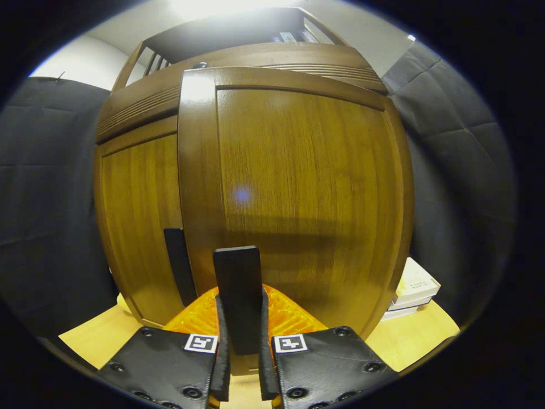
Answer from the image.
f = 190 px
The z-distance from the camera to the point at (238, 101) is 178 mm.
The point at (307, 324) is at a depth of 83 mm.
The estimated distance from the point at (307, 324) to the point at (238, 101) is 240 mm.
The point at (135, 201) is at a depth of 229 mm.
